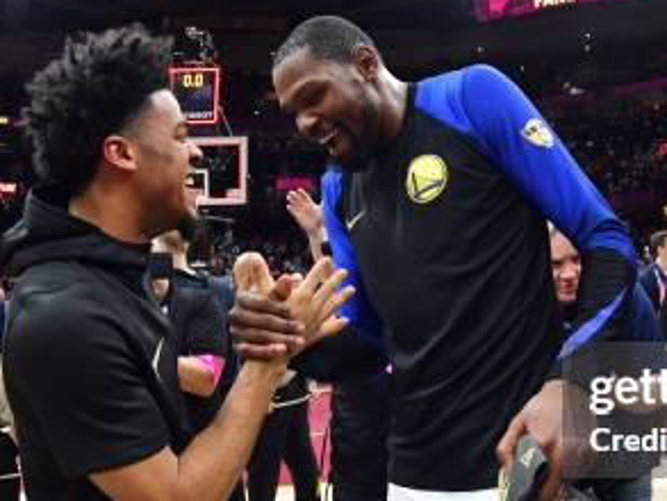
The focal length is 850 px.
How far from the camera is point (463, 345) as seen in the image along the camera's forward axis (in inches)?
81.1

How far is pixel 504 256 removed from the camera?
6.68 feet

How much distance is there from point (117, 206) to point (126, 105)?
20 cm

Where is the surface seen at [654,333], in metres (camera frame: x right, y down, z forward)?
(1.14, 0.30, 2.92)

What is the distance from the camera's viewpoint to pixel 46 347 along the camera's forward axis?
1542 millimetres

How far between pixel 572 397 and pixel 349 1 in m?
25.1

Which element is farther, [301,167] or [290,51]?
[301,167]

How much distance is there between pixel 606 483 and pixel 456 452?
63cm

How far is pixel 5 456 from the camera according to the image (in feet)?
14.4

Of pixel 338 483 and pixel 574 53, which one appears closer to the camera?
pixel 338 483

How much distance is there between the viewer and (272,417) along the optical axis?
17.1ft

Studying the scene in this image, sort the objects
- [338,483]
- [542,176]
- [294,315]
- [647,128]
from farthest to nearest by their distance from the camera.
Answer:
1. [647,128]
2. [338,483]
3. [542,176]
4. [294,315]

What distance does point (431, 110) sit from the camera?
2132 mm

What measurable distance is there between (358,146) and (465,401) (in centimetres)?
69

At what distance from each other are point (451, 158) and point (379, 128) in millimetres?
209

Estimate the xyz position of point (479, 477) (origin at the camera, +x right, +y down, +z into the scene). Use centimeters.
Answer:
(36, 57, 210)

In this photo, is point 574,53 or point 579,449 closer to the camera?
point 579,449

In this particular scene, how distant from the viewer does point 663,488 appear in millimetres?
6159

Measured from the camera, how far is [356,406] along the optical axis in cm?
380

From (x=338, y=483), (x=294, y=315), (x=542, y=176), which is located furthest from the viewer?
(x=338, y=483)

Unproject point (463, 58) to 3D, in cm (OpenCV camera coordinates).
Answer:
(409, -604, 2650)

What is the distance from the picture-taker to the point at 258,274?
2066 millimetres

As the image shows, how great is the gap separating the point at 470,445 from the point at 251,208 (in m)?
27.5
